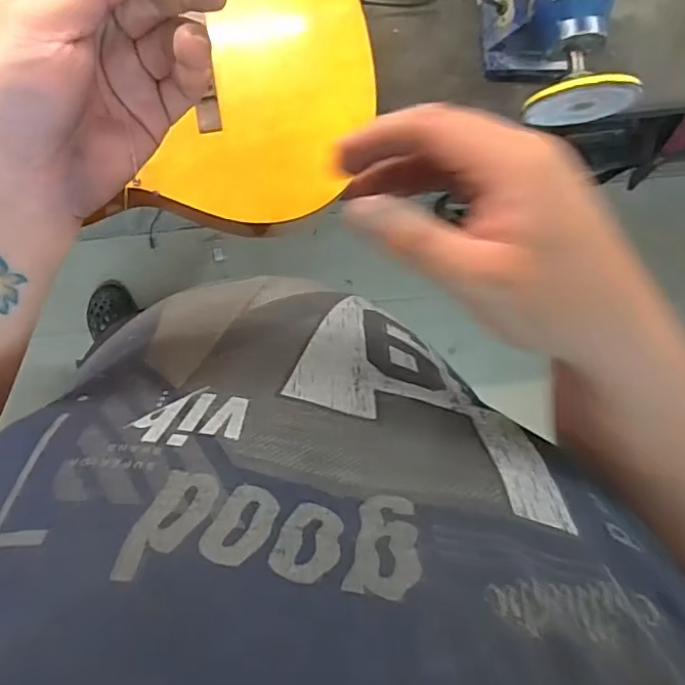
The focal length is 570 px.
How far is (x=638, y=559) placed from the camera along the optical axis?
0.847 feet

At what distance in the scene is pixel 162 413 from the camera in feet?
0.857

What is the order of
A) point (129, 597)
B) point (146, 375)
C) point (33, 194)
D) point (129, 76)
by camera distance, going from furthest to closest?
point (146, 375) > point (129, 76) > point (33, 194) > point (129, 597)

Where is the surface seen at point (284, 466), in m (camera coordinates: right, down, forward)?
(-0.027, 0.051, 0.252)

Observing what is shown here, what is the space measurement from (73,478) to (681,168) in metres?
1.970

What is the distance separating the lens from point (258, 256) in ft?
4.740

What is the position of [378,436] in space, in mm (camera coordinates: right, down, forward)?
(14, 42, 284)

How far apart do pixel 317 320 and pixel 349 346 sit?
30mm

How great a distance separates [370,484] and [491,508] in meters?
0.048

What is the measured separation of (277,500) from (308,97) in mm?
497

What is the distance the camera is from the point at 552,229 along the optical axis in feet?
0.793

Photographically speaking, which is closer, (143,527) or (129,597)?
(129,597)

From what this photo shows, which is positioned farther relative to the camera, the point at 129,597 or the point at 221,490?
the point at 221,490

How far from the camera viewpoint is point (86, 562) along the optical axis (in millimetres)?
189

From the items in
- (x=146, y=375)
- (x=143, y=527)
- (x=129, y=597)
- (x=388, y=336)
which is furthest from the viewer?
(x=388, y=336)

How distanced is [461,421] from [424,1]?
659mm

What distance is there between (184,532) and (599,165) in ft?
4.242

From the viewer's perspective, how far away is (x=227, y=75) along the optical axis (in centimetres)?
58.6

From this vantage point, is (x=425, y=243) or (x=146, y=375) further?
(x=146, y=375)

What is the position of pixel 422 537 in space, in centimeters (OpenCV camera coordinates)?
(2.7, 7.1, 23.4)

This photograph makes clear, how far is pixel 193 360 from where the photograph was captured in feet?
1.006

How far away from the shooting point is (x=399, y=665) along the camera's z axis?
19.3 cm

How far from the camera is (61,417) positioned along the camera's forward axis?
0.254 m
